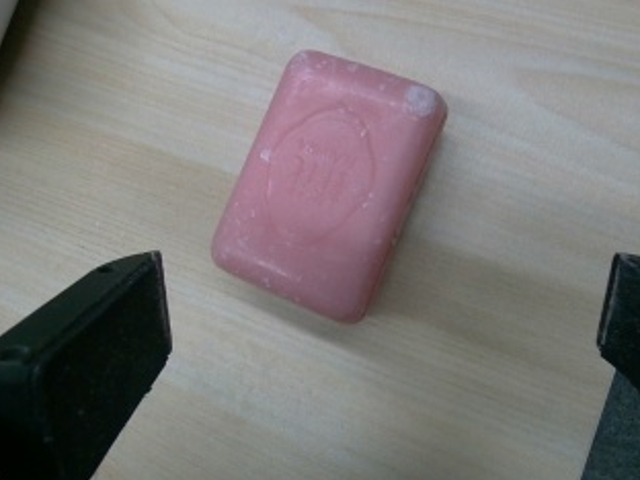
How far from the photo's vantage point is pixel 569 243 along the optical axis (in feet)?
0.457

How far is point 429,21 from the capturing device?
0.520ft

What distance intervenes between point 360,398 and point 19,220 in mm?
157

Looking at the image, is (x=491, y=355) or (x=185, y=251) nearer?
(x=491, y=355)

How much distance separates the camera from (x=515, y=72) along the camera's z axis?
14.9 centimetres

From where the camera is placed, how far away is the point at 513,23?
151mm

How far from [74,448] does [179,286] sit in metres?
0.109

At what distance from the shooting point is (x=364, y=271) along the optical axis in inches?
5.02

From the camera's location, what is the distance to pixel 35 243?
0.618ft

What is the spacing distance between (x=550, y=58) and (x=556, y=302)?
0.270 feet

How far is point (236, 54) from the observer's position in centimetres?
17.6

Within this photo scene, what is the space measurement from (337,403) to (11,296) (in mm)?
141

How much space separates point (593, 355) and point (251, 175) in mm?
120

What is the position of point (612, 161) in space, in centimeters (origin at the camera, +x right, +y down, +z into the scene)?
(9.4, -2.6, 13.8)

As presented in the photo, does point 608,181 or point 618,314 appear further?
point 608,181

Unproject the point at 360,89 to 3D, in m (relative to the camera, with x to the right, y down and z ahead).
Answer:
(0.012, -0.045, 0.132)

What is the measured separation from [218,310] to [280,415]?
0.143ft

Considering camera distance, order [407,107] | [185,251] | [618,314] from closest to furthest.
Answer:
1. [618,314]
2. [407,107]
3. [185,251]

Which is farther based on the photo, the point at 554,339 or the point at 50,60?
the point at 50,60

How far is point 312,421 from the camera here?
15.4 cm

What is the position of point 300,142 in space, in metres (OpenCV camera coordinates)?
(-0.006, -0.029, 0.135)

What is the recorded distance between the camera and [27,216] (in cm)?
19.1

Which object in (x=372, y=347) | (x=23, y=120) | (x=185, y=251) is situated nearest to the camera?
(x=372, y=347)
